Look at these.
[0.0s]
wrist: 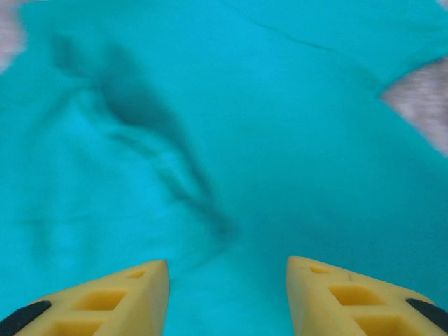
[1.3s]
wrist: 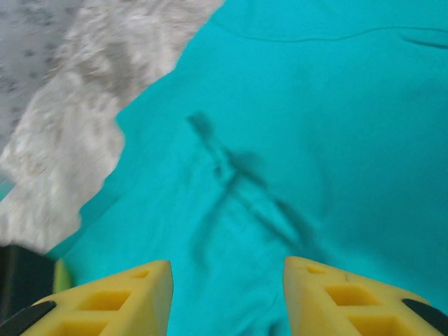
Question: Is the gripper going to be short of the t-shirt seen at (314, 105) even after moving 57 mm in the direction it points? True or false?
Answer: True.

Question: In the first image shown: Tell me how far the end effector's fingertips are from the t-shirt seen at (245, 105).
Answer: 115 mm.

